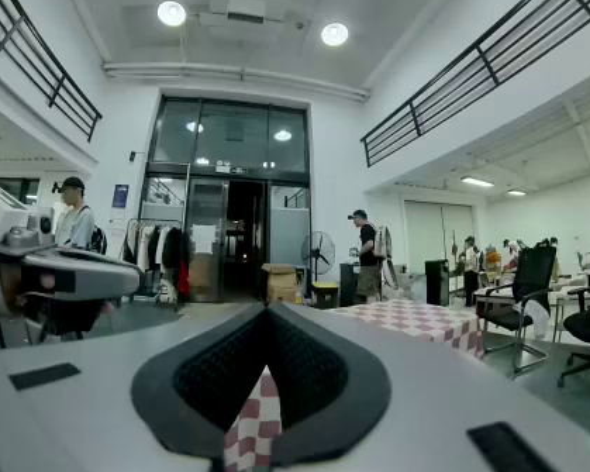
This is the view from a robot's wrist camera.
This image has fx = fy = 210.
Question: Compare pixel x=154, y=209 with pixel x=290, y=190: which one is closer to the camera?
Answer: pixel x=154, y=209

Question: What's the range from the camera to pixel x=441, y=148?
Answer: 8.8 feet

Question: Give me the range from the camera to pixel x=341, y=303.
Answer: 13.2 feet

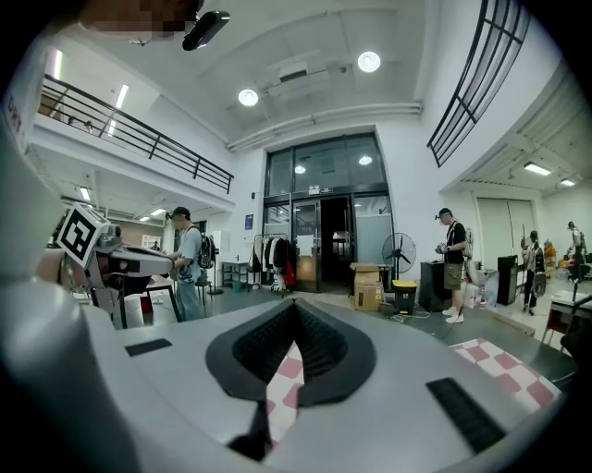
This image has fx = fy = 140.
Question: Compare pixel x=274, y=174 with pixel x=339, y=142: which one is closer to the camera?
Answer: pixel x=339, y=142

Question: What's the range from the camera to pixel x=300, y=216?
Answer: 12.7 feet

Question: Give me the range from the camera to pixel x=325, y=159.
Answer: 12.8 feet

